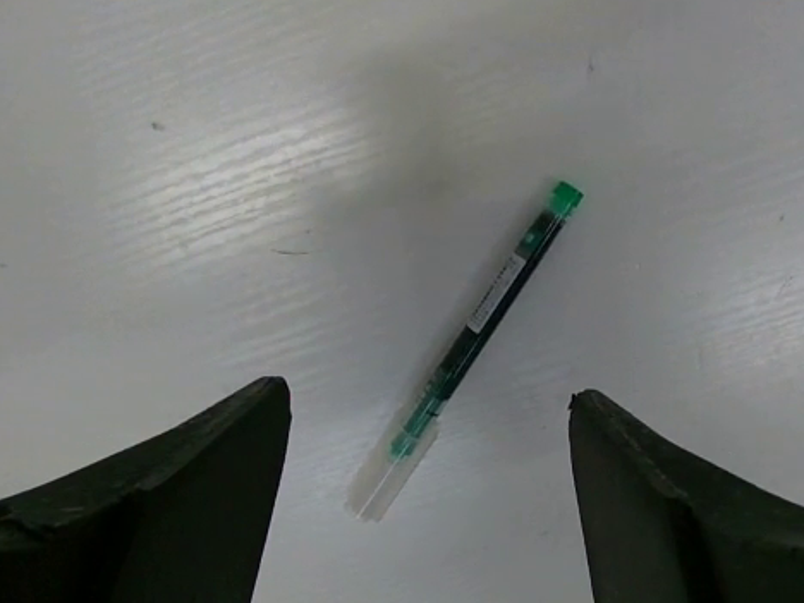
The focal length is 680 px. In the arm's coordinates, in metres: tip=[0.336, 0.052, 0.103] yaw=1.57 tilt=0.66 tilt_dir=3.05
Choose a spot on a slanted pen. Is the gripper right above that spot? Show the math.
Slanted pen: at (480, 310)
Where the gripper would land: (418, 315)
Error right in the image ≈ 0.021 m
Error up in the image ≈ 0.003 m
Image right, in the arm's axes = (cos(yaw), sin(yaw)) = (cos(1.57), sin(1.57)) = (0.001, 1.000)
Image up, in the arm's axes = (-sin(yaw), cos(yaw)) = (-1.000, 0.001)
Move = error right · image right + error up · image up = 0.021 · (0.001, 1.000) + 0.003 · (-1.000, 0.001) = (-0.003, 0.021) m
Target = tip + move = (0.336, 0.052) + (-0.003, 0.021) = (0.333, 0.073) m
Distance to move = √((-0.003)² + 0.021²) = 0.021 m
Lined up (within 0.02 m)? 0.021 ≥ 0.02, so no
